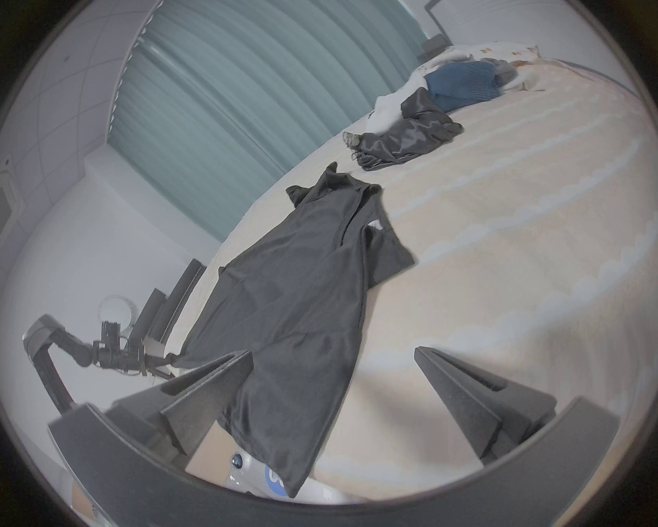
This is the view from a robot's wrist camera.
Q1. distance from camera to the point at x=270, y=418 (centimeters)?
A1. approximately 12.6 cm

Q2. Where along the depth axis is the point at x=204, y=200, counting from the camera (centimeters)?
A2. approximately 191.7 cm

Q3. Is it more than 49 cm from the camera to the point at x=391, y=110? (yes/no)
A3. no

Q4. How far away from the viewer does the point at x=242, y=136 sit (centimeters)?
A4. approximately 132.6 cm

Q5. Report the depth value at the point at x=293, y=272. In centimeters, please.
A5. approximately 26.2 cm

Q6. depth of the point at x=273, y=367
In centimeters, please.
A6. approximately 16.8 cm

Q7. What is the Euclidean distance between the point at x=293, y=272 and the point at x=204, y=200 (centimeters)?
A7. approximately 239.7 cm

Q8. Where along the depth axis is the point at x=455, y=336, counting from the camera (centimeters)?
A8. approximately 9.1 cm

